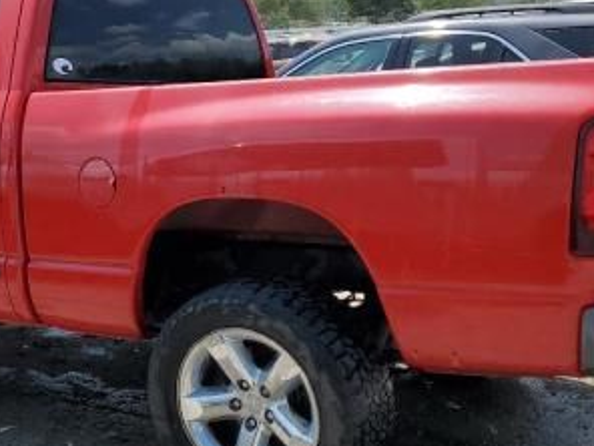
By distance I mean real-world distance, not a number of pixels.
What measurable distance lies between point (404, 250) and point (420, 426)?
159 centimetres

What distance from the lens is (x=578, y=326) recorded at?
9.67ft

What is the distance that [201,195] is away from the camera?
3.38m

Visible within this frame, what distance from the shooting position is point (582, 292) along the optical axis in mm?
2921

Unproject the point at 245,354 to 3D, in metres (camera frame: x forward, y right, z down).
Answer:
(3.43, -0.17, 0.45)

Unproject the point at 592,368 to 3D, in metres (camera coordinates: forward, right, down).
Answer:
(2.96, 0.83, 0.41)

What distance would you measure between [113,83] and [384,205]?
1.55m

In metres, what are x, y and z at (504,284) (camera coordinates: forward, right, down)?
(2.99, 0.59, 0.18)

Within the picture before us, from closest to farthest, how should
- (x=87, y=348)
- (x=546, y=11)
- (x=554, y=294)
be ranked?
1. (x=554, y=294)
2. (x=87, y=348)
3. (x=546, y=11)

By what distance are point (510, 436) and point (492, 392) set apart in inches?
21.4

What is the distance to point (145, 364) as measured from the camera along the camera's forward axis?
5.33 meters

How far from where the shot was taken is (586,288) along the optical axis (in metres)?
2.92

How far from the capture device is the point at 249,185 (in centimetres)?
330

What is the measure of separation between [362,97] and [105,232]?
3.55 feet

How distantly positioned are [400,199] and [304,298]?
1.72 feet

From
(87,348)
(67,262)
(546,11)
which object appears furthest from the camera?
(546,11)

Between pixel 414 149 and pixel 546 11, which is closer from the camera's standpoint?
pixel 414 149

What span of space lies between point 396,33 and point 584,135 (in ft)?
16.8

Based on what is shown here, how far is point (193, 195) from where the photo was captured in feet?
11.1

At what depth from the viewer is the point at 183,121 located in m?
3.42

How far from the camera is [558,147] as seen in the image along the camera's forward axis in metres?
2.85

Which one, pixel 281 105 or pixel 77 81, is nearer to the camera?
pixel 281 105

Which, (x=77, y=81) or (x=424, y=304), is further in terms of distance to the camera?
(x=77, y=81)
